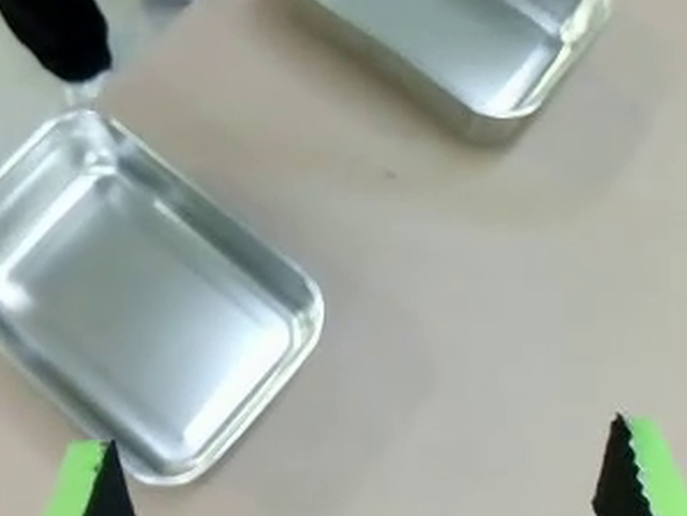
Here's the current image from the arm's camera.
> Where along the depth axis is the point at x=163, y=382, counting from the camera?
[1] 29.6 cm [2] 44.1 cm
[2] 44.1 cm
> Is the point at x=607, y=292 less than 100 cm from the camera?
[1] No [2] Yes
[2] Yes
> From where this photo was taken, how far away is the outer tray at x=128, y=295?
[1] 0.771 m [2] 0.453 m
[2] 0.453 m
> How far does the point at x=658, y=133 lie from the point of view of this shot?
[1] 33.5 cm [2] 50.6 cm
[2] 50.6 cm
